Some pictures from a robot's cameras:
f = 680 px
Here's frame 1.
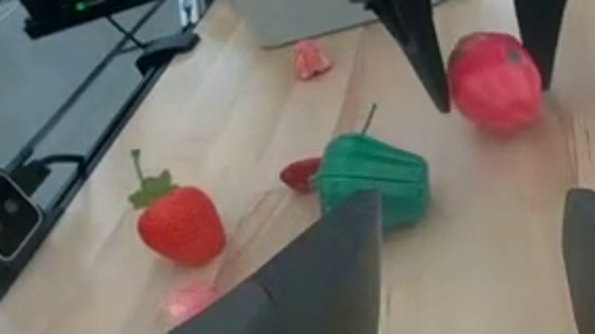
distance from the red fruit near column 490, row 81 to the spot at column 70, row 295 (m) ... 0.26
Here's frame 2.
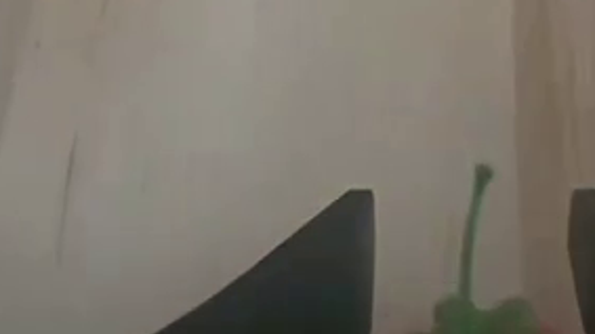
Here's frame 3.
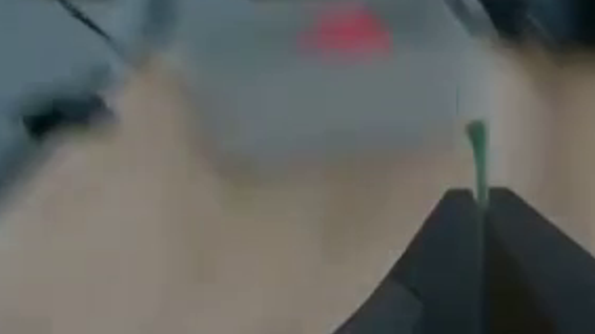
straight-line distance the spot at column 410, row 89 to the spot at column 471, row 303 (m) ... 0.38
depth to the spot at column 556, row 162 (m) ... 0.42
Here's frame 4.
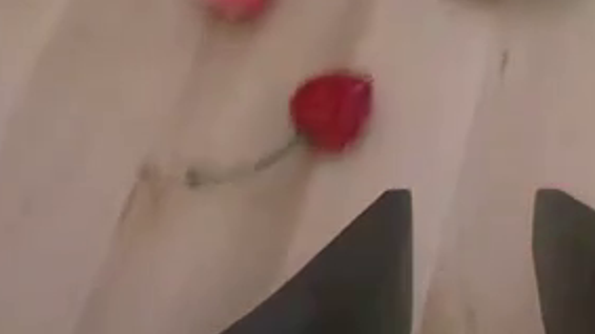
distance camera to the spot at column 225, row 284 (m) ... 0.21
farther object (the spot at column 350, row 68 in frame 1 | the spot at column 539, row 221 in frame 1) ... spot at column 350, row 68 in frame 1
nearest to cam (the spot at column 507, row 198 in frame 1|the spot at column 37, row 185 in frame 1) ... spot at column 507, row 198 in frame 1
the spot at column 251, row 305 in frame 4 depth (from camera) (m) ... 0.20
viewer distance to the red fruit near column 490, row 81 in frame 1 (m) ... 0.33
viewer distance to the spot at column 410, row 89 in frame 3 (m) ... 0.44
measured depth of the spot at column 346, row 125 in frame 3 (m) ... 0.45
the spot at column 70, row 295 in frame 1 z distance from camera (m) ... 0.41
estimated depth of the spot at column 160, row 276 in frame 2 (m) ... 0.15
